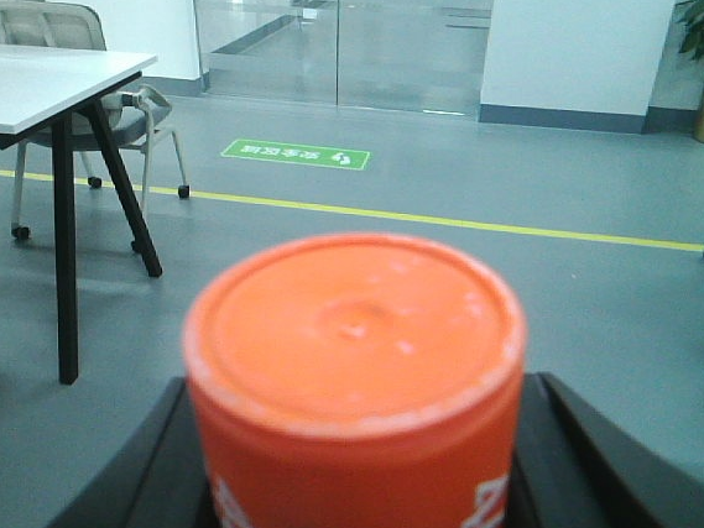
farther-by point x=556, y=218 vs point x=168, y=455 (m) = 2.54
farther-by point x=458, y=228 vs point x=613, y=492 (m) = 2.44
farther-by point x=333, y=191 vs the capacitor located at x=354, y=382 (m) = 2.76
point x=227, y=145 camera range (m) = 3.34
